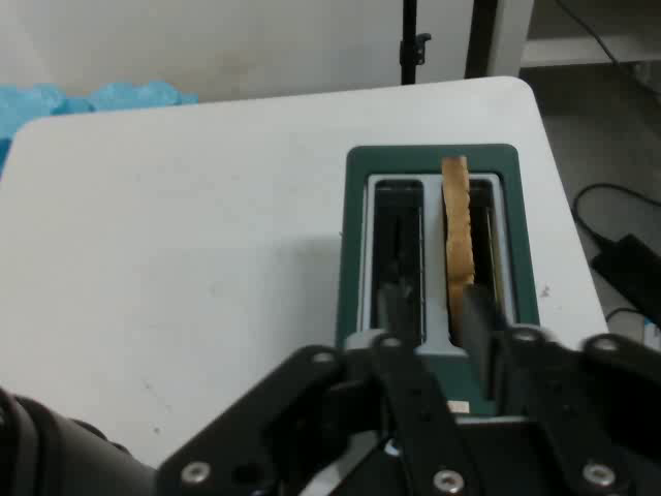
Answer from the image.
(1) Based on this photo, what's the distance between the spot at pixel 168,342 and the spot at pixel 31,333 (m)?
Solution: 0.134 meters
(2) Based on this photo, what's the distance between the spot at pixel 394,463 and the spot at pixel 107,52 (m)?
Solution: 1.063 meters
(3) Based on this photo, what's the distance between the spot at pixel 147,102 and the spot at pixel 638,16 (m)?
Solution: 1.052 meters
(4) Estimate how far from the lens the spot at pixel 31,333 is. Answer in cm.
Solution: 59.2 centimeters
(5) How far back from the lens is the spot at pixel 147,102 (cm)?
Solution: 105.3 centimeters
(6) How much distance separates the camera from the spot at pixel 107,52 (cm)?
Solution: 103.5 centimeters
